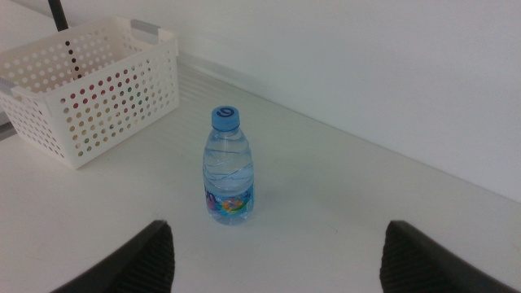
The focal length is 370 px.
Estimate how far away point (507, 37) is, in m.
0.450
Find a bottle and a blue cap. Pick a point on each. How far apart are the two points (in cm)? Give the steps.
Bottle: pixel (226, 159), depth ≈ 41.8 cm
Blue cap: pixel (225, 113), depth ≈ 41.2 cm
Difference across the image ≈ 5.1 cm
Depth difference = 41.8 − 41.2 = 0.6 cm
Total distance = √(difference across the image² + depth difference²) = √(5.1² + 0.6²) = 5.1 cm
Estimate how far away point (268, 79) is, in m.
0.736
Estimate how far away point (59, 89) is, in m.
0.484
